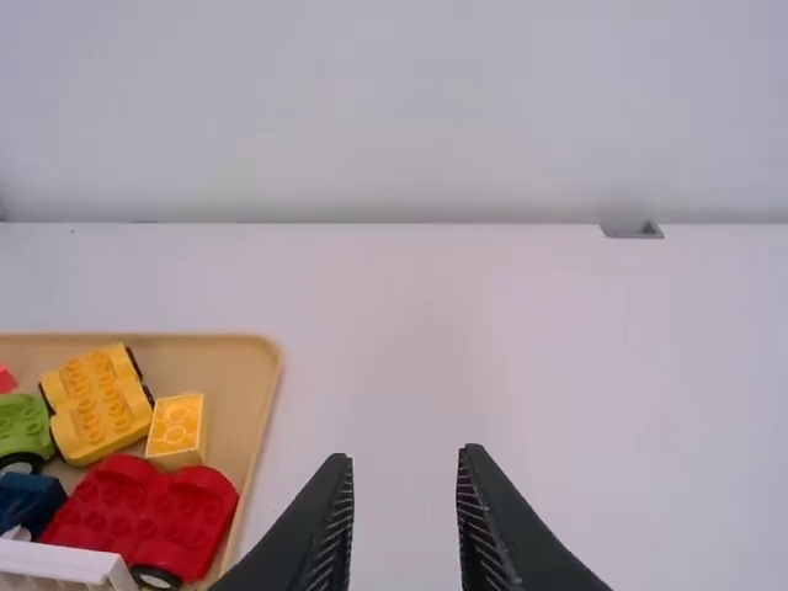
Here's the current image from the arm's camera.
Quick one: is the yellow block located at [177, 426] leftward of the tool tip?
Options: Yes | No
Yes
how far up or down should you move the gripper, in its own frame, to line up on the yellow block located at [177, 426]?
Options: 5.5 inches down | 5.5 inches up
5.5 inches down
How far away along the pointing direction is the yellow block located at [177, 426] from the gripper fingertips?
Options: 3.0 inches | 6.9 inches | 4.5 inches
6.9 inches
